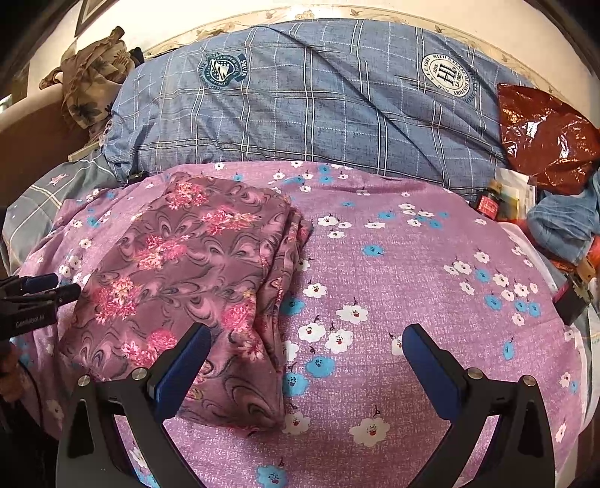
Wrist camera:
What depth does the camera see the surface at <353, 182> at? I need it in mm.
405
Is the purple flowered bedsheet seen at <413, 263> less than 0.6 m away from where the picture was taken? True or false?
True.
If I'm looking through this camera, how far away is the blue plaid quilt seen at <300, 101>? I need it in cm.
40.9
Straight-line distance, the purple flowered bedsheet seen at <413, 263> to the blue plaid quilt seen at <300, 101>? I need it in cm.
39.8
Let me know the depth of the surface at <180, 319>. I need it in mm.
143
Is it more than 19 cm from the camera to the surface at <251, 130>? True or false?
True.
